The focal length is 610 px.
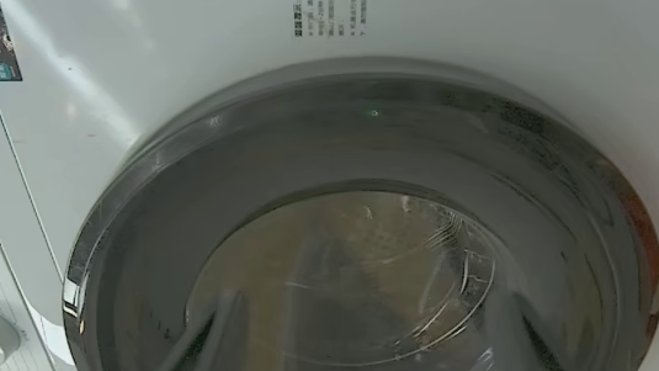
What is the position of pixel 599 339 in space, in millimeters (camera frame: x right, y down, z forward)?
(226, 128, 488)

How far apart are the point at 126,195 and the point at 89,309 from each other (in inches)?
4.15

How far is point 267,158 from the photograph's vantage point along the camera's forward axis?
0.406 metres

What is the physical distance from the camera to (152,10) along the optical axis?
1.301ft

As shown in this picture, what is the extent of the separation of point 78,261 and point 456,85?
0.282 m

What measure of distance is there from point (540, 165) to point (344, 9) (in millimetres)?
162

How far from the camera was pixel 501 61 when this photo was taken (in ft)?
1.368

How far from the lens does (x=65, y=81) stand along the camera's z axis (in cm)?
41.2

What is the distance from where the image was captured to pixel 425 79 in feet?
1.236

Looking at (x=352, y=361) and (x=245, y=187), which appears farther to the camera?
(x=352, y=361)

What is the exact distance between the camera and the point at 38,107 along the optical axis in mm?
419

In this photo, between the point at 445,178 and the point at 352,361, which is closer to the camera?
the point at 445,178

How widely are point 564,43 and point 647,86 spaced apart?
0.072 metres

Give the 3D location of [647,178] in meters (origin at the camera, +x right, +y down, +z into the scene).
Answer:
(0.245, -0.006, 0.464)

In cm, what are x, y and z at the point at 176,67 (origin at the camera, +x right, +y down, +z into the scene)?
(-9.9, -7.5, 41.4)

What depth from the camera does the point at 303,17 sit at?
401 mm

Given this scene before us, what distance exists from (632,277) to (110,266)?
0.390m

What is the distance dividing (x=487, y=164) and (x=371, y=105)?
0.092m

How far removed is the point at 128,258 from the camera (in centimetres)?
43.9

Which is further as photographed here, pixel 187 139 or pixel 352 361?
pixel 352 361

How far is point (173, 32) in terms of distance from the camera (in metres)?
0.404
